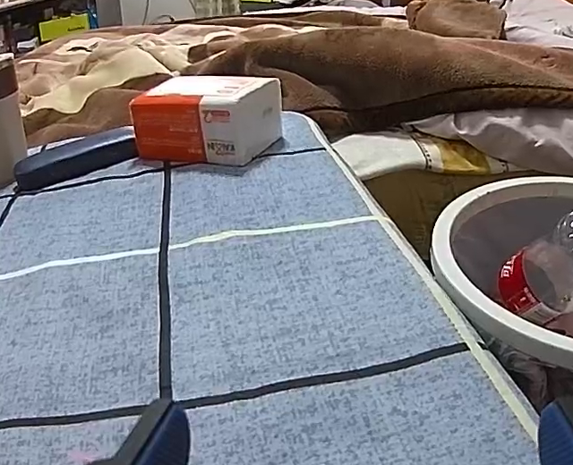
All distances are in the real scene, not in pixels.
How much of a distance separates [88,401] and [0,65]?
0.411m

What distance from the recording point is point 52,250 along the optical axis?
404 mm

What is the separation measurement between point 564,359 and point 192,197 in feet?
1.040

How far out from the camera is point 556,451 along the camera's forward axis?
9.3 cm

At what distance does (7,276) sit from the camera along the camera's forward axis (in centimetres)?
37.7

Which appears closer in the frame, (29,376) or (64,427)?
(64,427)

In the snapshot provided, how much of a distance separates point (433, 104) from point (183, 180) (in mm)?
494

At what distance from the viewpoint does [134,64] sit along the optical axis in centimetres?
97.2

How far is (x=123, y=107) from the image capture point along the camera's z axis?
80.8 cm

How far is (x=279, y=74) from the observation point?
2.941 feet

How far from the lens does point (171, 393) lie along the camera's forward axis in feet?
0.870

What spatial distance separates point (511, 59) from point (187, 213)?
26.22 inches

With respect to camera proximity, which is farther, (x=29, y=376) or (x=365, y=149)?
(x=365, y=149)

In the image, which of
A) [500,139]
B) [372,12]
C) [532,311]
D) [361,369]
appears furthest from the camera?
[372,12]

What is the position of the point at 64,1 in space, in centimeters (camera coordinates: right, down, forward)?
(-111.4, -112.6, 238.1)

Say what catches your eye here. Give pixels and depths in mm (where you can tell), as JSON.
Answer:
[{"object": "orange-white box", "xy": [204, 120], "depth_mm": 505}, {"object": "brown blanket", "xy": [459, 75], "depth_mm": 805}, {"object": "crushed clear cola bottle", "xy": [558, 263]}, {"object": "dark blue case", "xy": [74, 164], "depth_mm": 532}, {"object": "blue checked table", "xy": [191, 361], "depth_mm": 286}]

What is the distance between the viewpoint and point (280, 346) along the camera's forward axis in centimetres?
29.1

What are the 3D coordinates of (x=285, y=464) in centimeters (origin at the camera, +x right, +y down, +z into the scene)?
(-0.2, 9.9, 22.2)
